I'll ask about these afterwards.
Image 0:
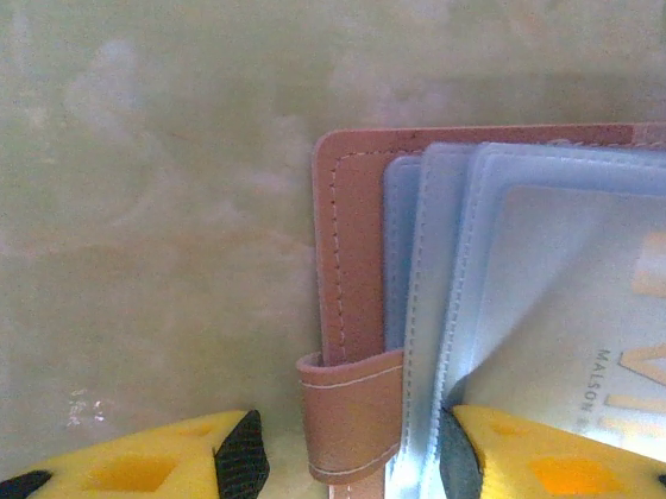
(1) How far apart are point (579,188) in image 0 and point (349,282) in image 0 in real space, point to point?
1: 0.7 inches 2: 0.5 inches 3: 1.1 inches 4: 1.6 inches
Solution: 4
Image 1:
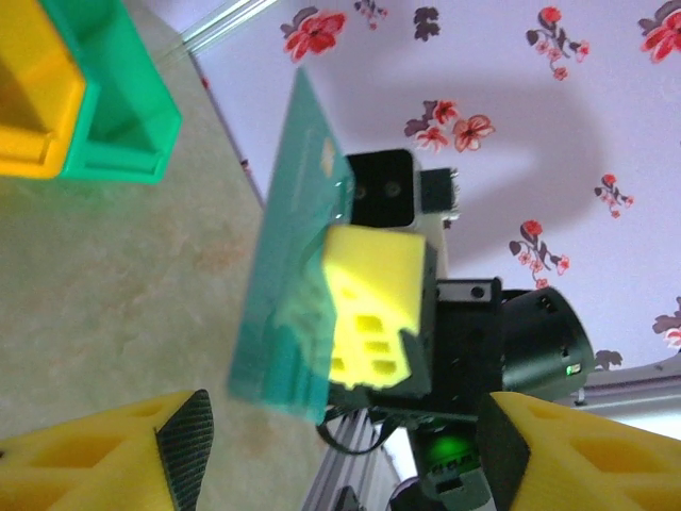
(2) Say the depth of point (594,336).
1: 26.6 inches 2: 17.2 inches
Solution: 1
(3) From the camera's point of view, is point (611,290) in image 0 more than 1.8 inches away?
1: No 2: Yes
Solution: 2
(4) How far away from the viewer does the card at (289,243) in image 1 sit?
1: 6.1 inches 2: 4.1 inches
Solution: 2
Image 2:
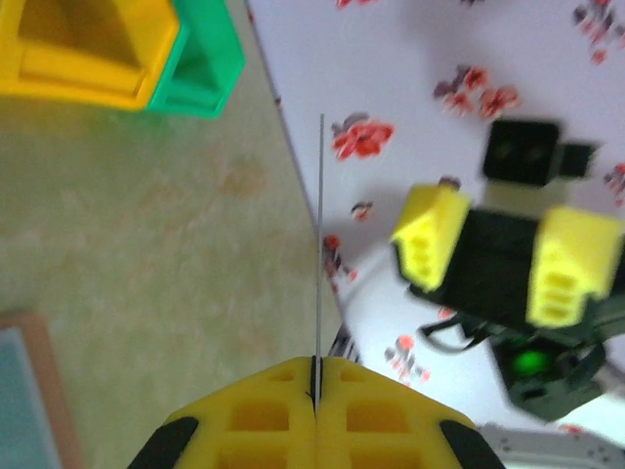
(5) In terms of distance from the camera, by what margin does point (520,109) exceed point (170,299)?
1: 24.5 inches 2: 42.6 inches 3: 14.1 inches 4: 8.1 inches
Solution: 3
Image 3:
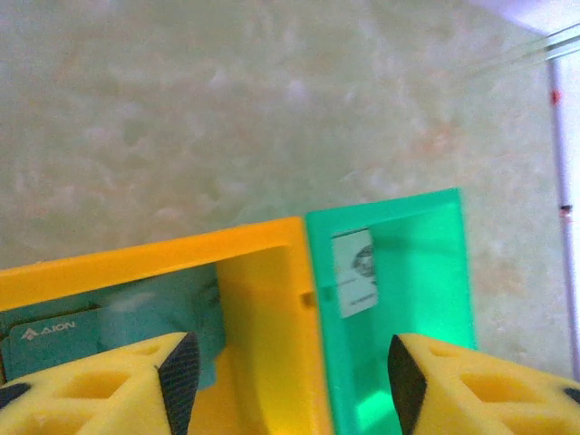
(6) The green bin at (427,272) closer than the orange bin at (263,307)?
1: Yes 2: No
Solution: 2
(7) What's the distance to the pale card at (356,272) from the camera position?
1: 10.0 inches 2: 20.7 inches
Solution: 1
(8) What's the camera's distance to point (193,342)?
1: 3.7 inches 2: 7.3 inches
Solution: 1
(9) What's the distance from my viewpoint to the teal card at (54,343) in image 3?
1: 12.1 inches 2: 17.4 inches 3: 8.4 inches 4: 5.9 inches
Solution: 4
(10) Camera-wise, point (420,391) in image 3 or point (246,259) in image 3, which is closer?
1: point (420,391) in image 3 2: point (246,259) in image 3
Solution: 1
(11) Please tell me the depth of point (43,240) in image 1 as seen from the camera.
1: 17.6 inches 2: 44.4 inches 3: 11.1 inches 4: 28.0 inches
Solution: 3
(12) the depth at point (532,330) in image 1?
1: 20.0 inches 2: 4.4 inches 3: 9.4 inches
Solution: 3
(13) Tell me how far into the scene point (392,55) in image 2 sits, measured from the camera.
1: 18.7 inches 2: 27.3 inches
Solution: 2
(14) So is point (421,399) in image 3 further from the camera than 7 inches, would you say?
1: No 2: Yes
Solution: 1
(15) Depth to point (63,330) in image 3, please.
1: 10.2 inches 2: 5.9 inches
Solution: 2
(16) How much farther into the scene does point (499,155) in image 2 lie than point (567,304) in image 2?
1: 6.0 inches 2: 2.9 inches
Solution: 2
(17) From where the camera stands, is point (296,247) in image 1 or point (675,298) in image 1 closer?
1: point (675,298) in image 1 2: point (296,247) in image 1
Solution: 2
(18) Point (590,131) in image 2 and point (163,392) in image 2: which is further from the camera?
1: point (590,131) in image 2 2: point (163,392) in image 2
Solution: 1
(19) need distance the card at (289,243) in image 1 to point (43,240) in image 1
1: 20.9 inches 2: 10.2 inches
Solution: 2
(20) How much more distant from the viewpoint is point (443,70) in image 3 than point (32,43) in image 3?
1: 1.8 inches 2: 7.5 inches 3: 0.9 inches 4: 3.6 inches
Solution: 2
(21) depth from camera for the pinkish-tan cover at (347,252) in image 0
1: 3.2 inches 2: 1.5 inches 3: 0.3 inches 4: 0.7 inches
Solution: 1
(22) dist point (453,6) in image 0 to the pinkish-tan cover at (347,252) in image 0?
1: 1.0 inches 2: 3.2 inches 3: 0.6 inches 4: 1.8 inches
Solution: 4
